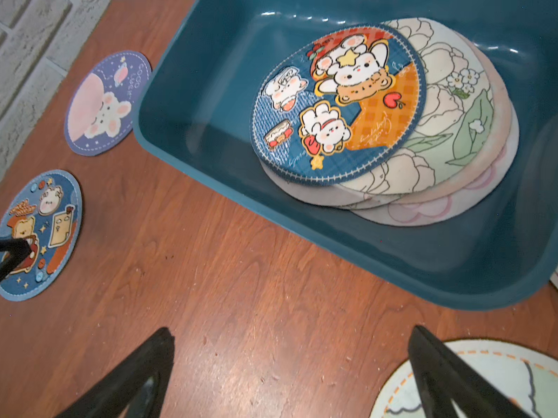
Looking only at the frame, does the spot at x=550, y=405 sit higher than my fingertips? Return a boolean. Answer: False
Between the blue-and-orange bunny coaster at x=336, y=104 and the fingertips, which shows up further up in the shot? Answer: The blue-and-orange bunny coaster at x=336, y=104
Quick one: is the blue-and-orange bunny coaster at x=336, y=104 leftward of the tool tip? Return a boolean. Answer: False
